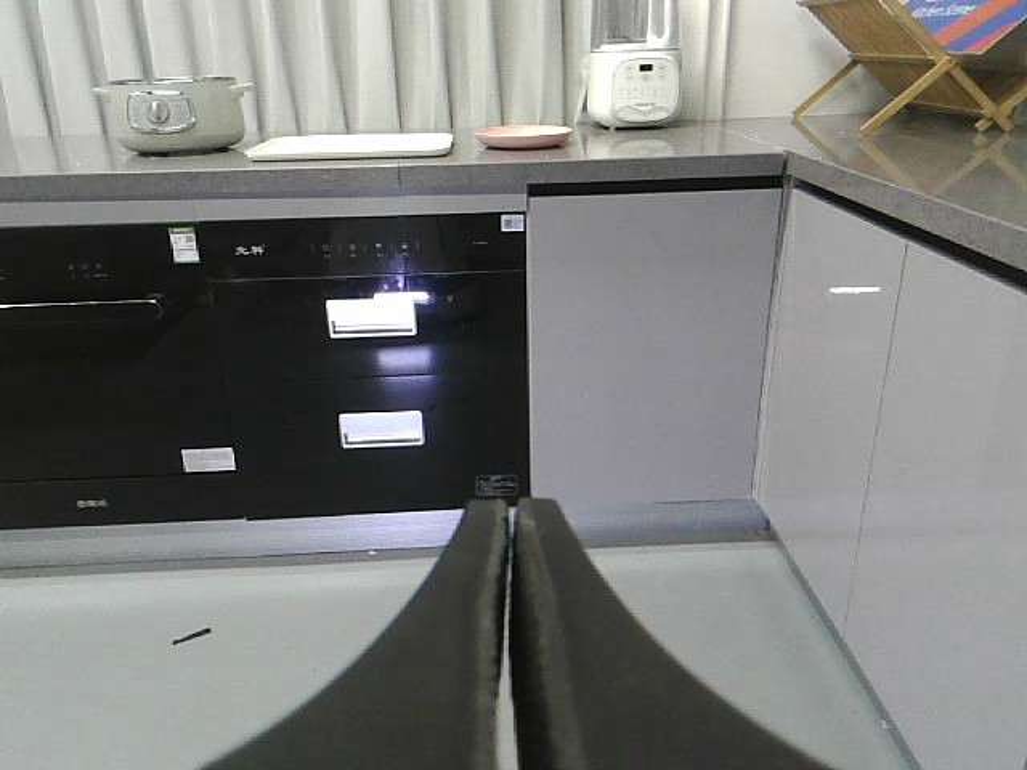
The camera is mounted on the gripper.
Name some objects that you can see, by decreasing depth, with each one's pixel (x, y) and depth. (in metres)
white blender: [634, 56]; 1.725 m
wooden rack: [883, 37]; 1.612 m
white cutting board: [358, 145]; 1.570 m
black oven: [113, 408]; 1.530 m
black oven: [373, 363]; 1.529 m
silver cooking pot: [175, 114]; 1.496 m

